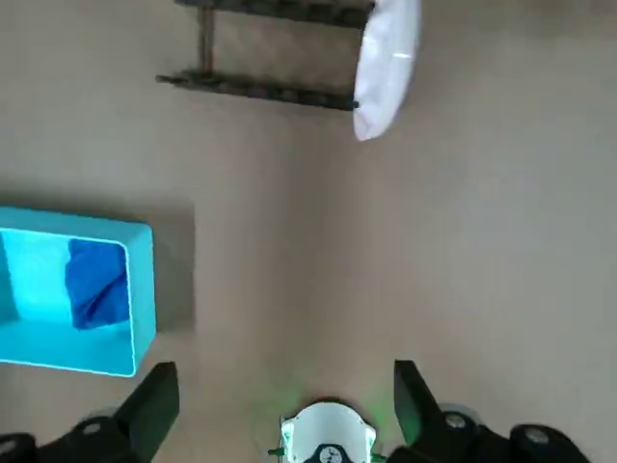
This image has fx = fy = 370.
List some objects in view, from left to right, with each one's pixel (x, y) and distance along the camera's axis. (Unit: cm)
- light blue box: [40, 334], 65.2 cm
- blue cloth: [95, 273], 59.3 cm

